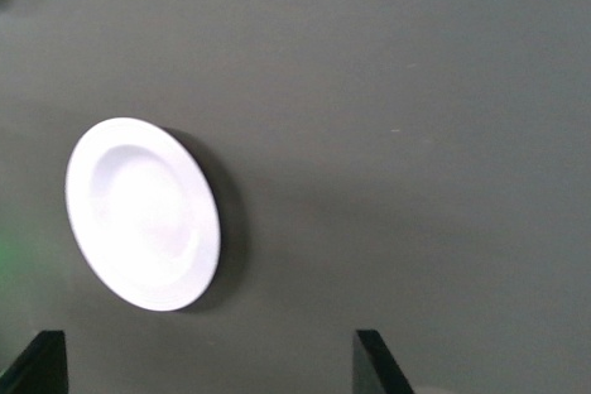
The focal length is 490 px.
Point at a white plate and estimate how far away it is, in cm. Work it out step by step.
Position in the image: (140, 201)
Opposite edges: (106, 122), (180, 307)
Size in the image = sqrt((180 - 106)^2 + (307 - 122)^2) = 199 px
True size: about 21.6 cm
Depth = focal length * true size / size in the image = 490 * 21.6 / 199 = 53.2 cm
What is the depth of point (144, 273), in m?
0.566
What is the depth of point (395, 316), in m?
0.436
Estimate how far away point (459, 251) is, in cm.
39.4
